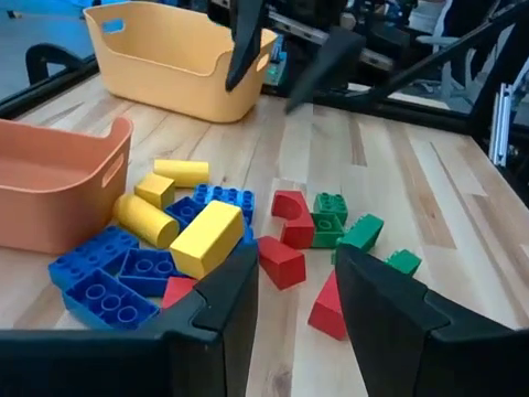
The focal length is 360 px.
**Question:** Would pushing the blue block at [101, 251] toward the yellow block at [202, 247] send it rightward in this image? Answer in JSON.
**Answer:** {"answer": "yes"}

**Question:** From the camera's view, which side of the blue block at [101, 251] should I push, right or left, to slide it away from the yellow block at [202, 247]? Answer in JSON.
**Answer:** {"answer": "right"}

